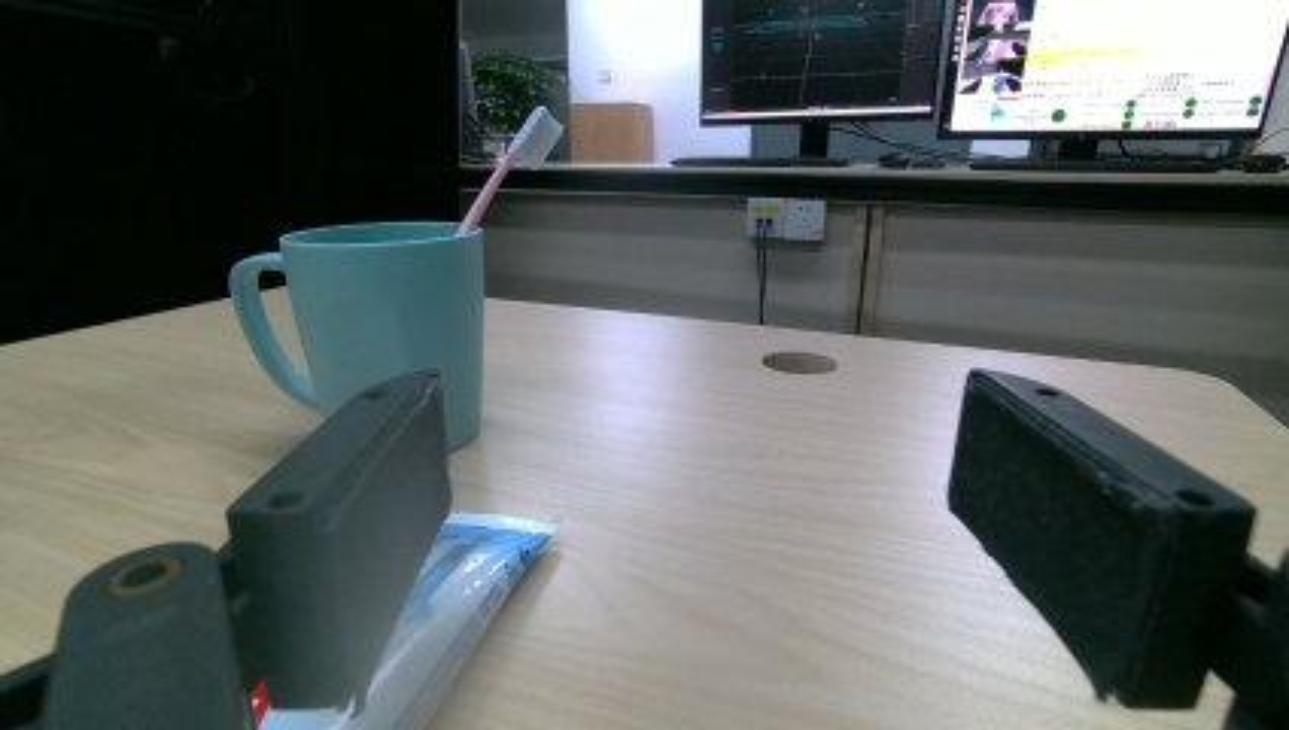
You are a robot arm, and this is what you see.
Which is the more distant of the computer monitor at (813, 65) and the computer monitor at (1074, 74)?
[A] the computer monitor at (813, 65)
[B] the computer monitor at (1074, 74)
A
